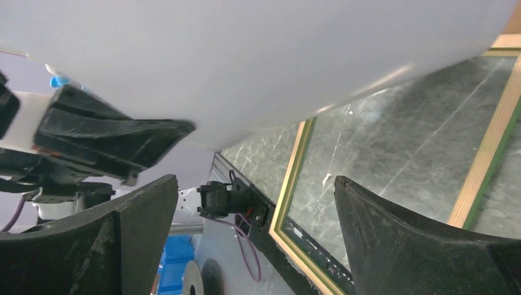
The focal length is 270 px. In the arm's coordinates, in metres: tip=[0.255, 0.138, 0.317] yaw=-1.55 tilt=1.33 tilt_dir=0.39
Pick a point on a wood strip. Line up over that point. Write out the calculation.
Wood strip: at (505, 116)
Spot straight below the gripper: (471, 198)
Error right in the picture: about 0.046 m
Error up in the picture: about 0.085 m
Picture right, in the arm's axes = (cos(yaw), sin(yaw)) = (cos(-1.55), sin(-1.55)) = (0.021, -1.000)
Picture up, in the arm's axes = (-sin(yaw), cos(yaw)) = (1.000, 0.021)
Move = error right * picture right + error up * picture up = 0.046 * (0.021, -1.000) + 0.085 * (1.000, 0.021) = (0.086, -0.044) m
New position = tip + move = (0.255, 0.138) + (0.086, -0.044) = (0.341, 0.094) m
Distance to move = sqrt(0.086^2 + (-0.044)^2) = 0.097 m
Already lined up (within 0.02 m)? 0.097 >= 0.02, so no
